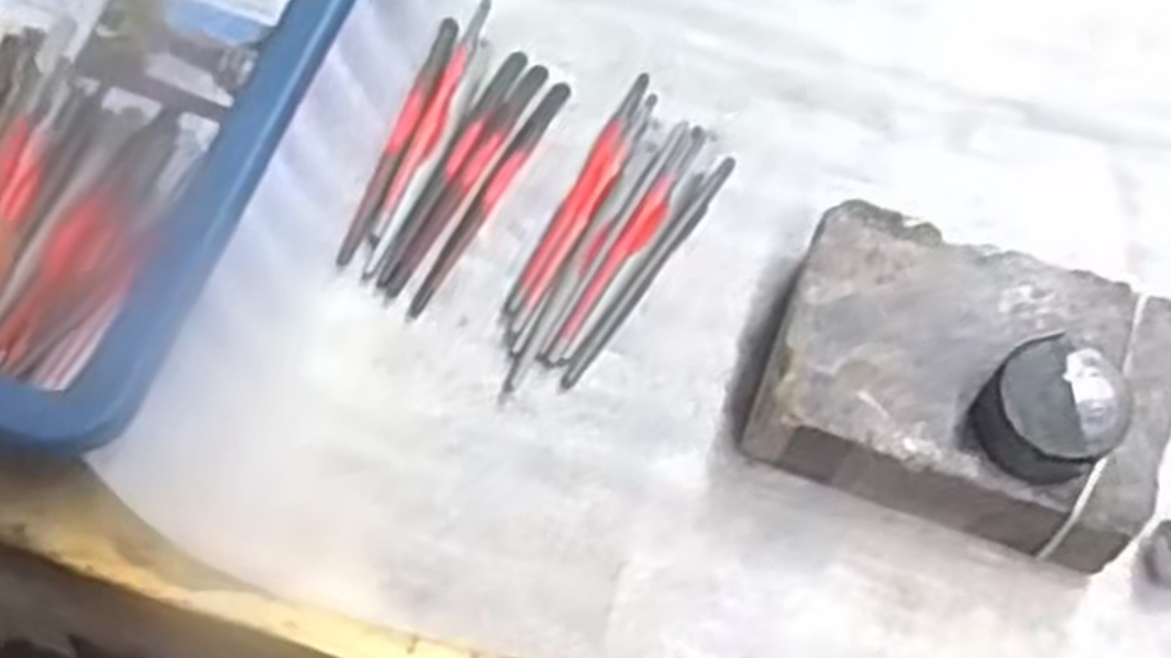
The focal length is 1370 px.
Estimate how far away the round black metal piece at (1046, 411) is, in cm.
39.6
